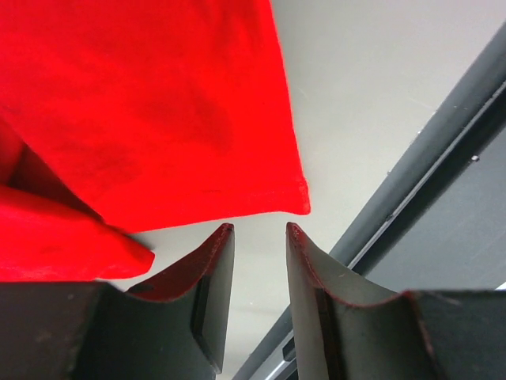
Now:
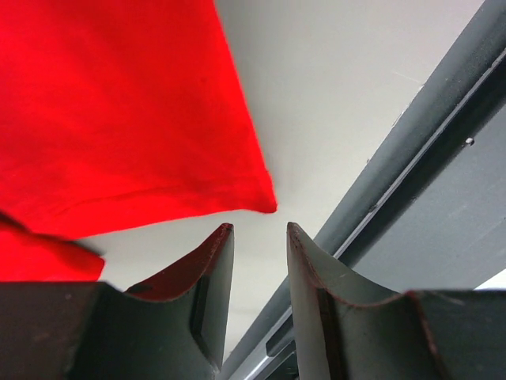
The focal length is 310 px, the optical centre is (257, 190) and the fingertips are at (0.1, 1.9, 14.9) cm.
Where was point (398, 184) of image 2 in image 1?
[413, 196]
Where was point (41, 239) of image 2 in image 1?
[111, 230]
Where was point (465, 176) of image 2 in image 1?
[472, 189]
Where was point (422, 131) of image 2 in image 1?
[434, 150]
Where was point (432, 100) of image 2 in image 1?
[443, 124]
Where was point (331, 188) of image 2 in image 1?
[355, 195]
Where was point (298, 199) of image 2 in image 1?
[326, 204]
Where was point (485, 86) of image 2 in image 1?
[487, 113]
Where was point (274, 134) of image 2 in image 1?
[312, 146]
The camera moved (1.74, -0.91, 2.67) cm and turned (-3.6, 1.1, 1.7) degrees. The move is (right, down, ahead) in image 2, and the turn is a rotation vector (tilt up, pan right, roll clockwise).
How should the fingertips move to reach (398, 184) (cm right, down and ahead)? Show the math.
Same point in image 1: (413, 196)
Lens distortion: small, but the point shifts too little to triangulate reliably
Depth by eye: about 17.9 cm
Right of the camera: about 8.3 cm
Down from the camera: about -0.3 cm
Offset = (right, down, depth) - fingertips = (8.3, -0.3, 17.9) - (0.1, 1.9, 14.9) = (8.2, -2.2, 3.0) cm
If I closed now, would that point be between the fingertips? no
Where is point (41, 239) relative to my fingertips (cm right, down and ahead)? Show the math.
Same point in image 1: (111, 230)
Lens distortion: small
With the camera's turn undone = (111, 230) rotated by (3.6, -1.1, -1.7) degrees = (106, 215)
Parallax in x = 106 - 41 = 65 px
Pixels from centre = 106 - 257 = -151 px
Depth = (focal length * move right - pixels from centre * move ahead) / parallax = (310 * 1.74 - (-151) * 2.67) / 65 = (539.4 - (-403.17)) / 65 = 942.57 / 65 = 14.5 cm
Right of the camera = (x - centre x) * depth / focal length = (41 - 257) * 14.5 / 310 = -10.1 cm
Down from the camera = (y - centre y) * depth / focal length = (239 - 190) * 14.5 / 310 = 2.3 cm
Offset = (right, down, depth) - fingertips = (-10.1, 2.3, 14.5) - (0.1, 1.9, 14.9) = (-10.2, 0.4, -0.4) cm
If I closed now, would that point be between the fingertips? no
